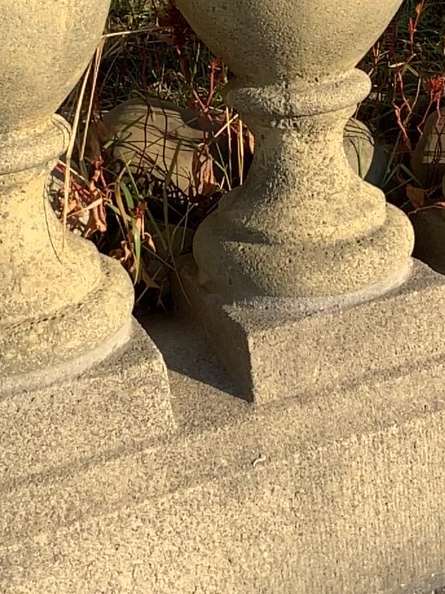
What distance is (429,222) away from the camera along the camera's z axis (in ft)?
3.34

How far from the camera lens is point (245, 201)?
2.90 feet

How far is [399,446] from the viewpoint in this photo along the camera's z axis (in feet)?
2.95

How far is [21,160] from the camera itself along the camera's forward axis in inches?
30.5

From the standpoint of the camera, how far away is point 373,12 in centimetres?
80

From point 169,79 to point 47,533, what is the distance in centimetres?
42

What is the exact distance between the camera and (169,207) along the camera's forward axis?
40.1 inches

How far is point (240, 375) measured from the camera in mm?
881

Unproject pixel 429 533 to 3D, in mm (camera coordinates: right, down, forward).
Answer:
(175, 198, 947)

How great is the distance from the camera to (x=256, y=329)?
0.86 meters

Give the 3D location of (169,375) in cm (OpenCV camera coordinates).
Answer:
(-4, 6, 88)

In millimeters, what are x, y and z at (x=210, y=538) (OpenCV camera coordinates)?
(-9, 184, 859)

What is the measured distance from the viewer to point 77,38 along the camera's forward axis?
2.41 ft
